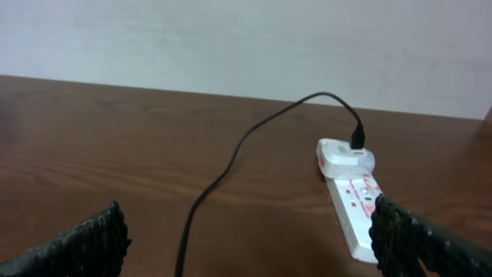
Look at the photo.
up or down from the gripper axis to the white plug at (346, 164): Down.
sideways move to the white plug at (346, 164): Right by 13.3 cm.
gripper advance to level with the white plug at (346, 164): 21.0 cm.
